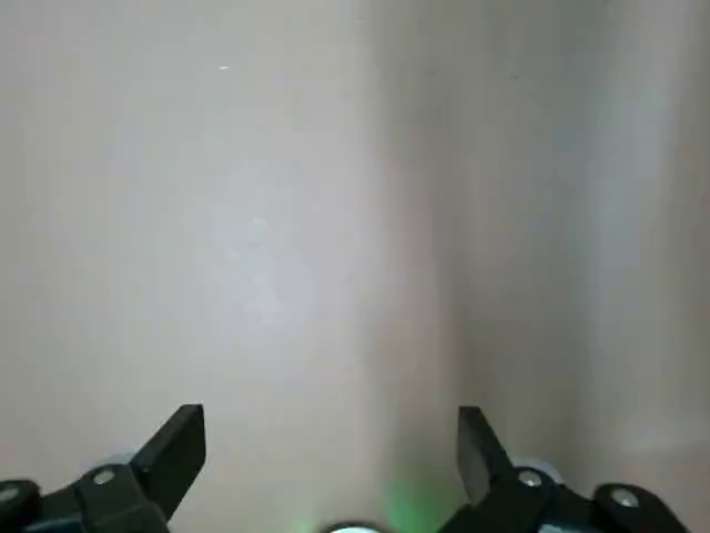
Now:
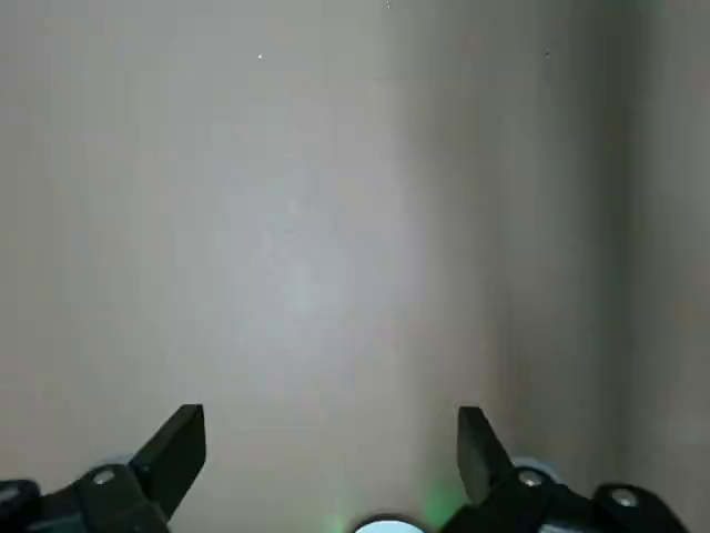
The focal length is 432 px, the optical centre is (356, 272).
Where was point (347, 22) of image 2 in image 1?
[313, 32]
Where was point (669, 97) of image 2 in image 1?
[629, 121]
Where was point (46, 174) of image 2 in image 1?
out of view
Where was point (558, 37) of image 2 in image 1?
[525, 57]
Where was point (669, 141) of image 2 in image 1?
[628, 164]
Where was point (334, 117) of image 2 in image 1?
[299, 129]
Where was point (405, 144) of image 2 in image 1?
[371, 159]
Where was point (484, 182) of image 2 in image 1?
[449, 199]
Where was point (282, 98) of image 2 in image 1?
[245, 108]
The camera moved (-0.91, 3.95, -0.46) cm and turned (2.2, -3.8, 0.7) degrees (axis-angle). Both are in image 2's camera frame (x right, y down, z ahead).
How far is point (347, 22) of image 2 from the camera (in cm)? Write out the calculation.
In image 1: (313, 32)
Lens distortion: small
With the camera's turn undone = (313, 32) rotated by (-2.2, 3.8, -0.7) degrees = (340, 55)
Disparity in y = 55 - 22 = 33 px
Pixels from centre = 55 - 272 = -217 px
Depth = (focal length × move down - pixels from centre × move ahead) / disparity = (432 × 3.95 - (-217) × (-0.46)) / 33 = (1706.4 - 99.82) / 33 = 1606.58 / 33 = 48.7 cm
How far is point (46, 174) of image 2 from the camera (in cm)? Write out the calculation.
In image 1: out of view, so can't triangulate
Depth by eye ≈ 54.7 cm
